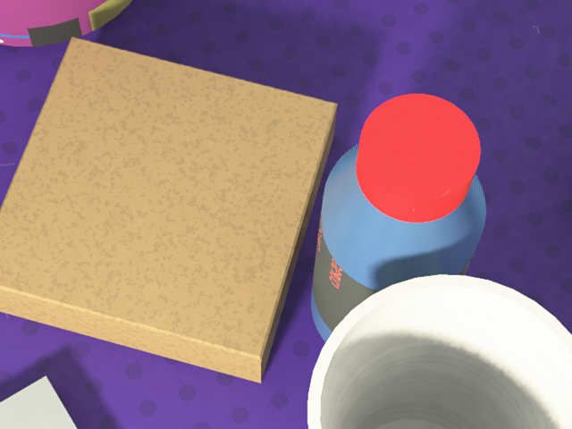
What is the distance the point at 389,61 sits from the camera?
0.442 meters

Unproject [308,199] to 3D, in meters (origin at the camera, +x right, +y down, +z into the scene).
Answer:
(0.007, -0.005, 0.391)

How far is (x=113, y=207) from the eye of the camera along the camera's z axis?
1.271ft

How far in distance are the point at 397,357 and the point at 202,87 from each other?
121 millimetres

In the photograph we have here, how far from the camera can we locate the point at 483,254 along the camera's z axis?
41.2 centimetres

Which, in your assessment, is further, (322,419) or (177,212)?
(177,212)

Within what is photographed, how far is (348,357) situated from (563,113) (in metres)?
0.163

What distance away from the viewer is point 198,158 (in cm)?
39.5

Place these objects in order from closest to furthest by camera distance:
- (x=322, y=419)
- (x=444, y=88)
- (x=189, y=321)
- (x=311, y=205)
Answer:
1. (x=322, y=419)
2. (x=189, y=321)
3. (x=311, y=205)
4. (x=444, y=88)

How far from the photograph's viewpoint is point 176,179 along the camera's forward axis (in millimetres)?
392

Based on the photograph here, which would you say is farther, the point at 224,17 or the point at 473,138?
the point at 224,17

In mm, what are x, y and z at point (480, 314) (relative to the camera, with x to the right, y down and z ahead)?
(51, 26, 318)

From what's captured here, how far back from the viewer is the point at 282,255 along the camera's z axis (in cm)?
38.2

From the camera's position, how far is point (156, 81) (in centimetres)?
40.7

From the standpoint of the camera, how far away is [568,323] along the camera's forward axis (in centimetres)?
40.2

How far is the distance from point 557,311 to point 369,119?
0.435 feet

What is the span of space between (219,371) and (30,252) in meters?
0.071
